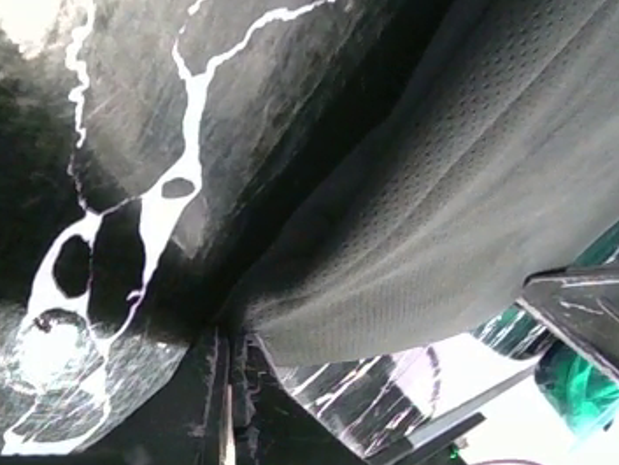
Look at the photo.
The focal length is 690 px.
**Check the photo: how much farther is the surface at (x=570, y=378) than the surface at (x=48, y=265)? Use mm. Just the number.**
543

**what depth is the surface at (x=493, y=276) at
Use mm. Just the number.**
267

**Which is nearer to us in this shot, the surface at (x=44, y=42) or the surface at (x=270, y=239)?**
surface at (x=44, y=42)

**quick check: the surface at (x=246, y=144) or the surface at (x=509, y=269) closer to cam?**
surface at (x=246, y=144)

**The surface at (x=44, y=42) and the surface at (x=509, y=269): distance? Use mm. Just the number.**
235

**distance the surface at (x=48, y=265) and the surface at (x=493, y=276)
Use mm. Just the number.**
202

